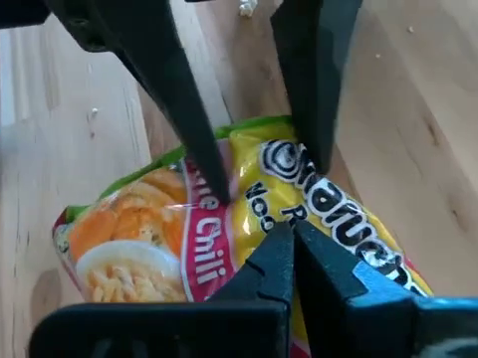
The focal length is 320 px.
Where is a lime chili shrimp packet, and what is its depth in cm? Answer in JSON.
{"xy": [154, 245], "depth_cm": 10.6}
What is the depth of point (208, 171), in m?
0.107
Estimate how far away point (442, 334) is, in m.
0.035
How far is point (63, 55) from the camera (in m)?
0.198
